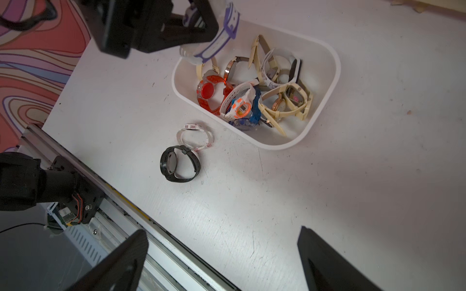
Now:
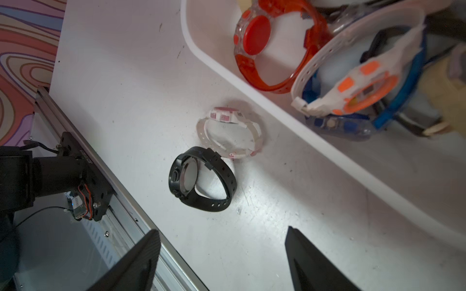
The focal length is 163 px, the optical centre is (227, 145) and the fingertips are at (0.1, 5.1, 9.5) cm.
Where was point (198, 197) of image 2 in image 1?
[176, 178]
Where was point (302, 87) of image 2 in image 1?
[224, 109]
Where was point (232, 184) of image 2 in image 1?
[198, 163]
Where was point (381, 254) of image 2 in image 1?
[268, 183]
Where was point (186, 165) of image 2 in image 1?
[170, 155]
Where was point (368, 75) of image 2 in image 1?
[238, 102]
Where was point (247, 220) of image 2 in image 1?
[207, 186]
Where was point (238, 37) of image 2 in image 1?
[198, 91]
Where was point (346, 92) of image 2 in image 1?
[234, 108]
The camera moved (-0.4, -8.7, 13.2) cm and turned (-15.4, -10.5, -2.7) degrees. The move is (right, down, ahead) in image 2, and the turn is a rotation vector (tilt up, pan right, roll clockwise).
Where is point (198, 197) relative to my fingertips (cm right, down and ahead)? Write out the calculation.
Same point in image 1: (176, 178)
Lens distortion: small
With the camera's turn undone = (176, 178) rotated by (15.4, 10.5, 2.7) degrees = (208, 132)
Disparity in y = 132 − 197 = -65 px
Pixels from centre = 132 − 145 = -13 px
Depth = (focal length × move down − pixels from centre × move ahead) / disparity = (163 × (-8.7) − (-13) × 13.2) / (-65) = (-1418.1 − (-171.6)) / (-65) = -1246.5 / (-65) = 19.2 cm
Right of the camera ≈ -3.4 cm
Down from the camera ≈ 5.8 cm
Offset = (right, down, depth) − fingertips = (-3.4, 5.8, 19.2) − (0.1, 5.1, 9.5) = (-3.5, 0.7, 9.7) cm
Would the fingertips close on that exact spot? no
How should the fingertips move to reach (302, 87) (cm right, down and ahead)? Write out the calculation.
Same point in image 1: (224, 109)
Lens distortion: small
With the camera's turn undone = (224, 109) rotated by (15.4, 10.5, 2.7) degrees = (259, 58)
Disparity in x = 259 − 302 = -43 px
Pixels from centre = 259 − 227 = 32 px
Depth = (focal length × move right − pixels from centre × move ahead) / disparity = (163 × (-0.4) − 32 × 13.2) / (-43) = (-65.2 − 422.4) / (-43) = -487.6 / (-43) = 11.3 cm
Right of the camera ≈ 5.2 cm
Down from the camera ≈ -3.7 cm
Offset = (right, down, depth) − fingertips = (5.2, -3.7, 11.3) − (0.1, 5.1, 9.5) = (5.1, -8.8, 1.8) cm
Would the fingertips close on that exact spot? no
